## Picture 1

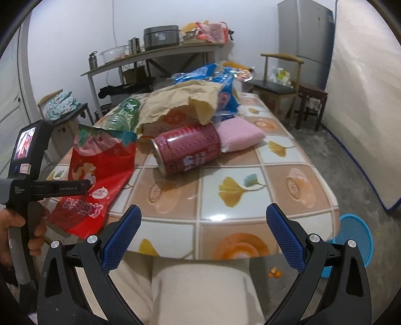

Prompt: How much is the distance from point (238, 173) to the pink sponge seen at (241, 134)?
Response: Approx. 0.070 metres.

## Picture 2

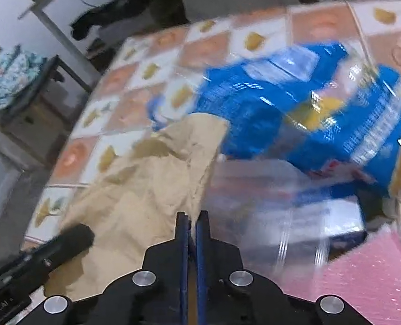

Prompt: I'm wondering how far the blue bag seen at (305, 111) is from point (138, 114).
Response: Approx. 0.293 metres.

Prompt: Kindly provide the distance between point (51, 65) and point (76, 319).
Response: Approx. 1.461 metres.

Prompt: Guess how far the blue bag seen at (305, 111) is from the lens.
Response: Approx. 0.187 metres.

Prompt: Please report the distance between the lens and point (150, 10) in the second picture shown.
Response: Approx. 1.071 metres.

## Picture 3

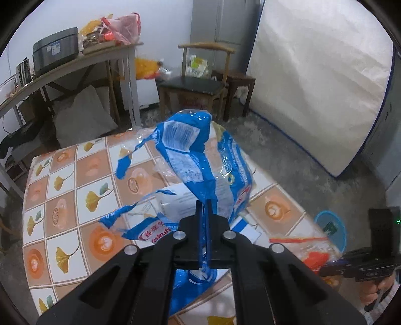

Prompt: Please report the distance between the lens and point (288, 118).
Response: Approx. 1.230 metres.

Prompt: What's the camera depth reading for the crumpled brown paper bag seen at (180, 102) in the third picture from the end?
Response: Approx. 0.219 metres.

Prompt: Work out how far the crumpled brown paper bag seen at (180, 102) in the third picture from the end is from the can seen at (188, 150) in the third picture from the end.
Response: Approx. 0.082 metres.

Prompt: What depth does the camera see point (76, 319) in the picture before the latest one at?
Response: Approx. 0.066 metres.

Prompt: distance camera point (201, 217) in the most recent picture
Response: Approx. 0.098 metres.

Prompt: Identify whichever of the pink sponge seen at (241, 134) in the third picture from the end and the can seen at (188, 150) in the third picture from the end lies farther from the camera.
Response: The pink sponge.

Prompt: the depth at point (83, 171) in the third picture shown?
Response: Approx. 0.273 metres.

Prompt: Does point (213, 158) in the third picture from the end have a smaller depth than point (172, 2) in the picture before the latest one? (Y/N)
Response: Y.

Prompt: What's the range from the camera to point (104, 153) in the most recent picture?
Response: Approx. 0.316 metres.

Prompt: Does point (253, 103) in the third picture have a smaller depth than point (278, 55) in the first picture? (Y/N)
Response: N.

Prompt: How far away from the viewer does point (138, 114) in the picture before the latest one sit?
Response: Approx. 0.426 metres.

